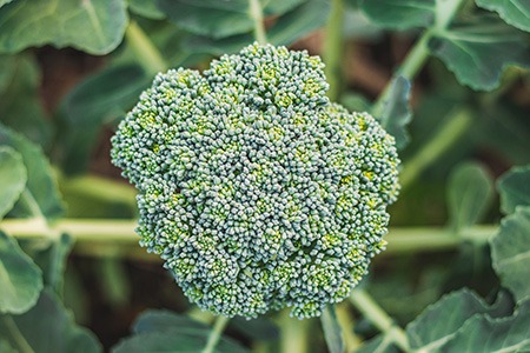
> The plant stem at 406,70: how wide? No need to be exact.
It's about 1 centimetre across.
> I'm wondering whether the broccoli crown is less wide than 20 centimetres. Return a boolean.
True
> Compute the norm of the vector from the broccoli crown at 258,182 to the plant stem at 406,70. No need to be exact.
It comes to 15 centimetres.
